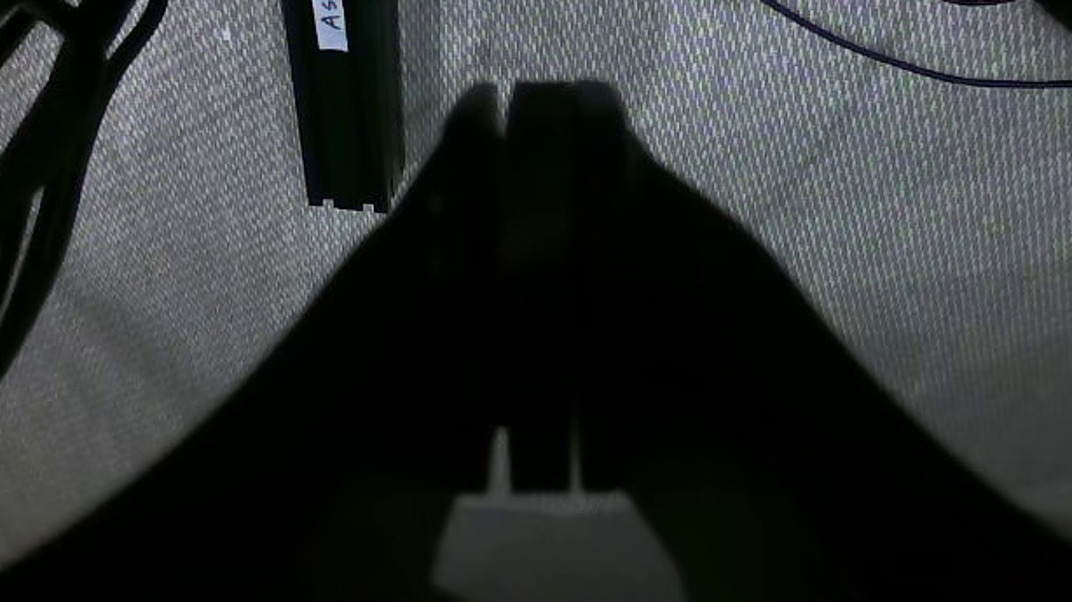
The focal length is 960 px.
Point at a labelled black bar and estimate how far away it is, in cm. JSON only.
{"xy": [336, 34], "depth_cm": 64.6}
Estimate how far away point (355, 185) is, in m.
0.715
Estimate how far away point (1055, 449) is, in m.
0.896
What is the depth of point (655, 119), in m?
0.696
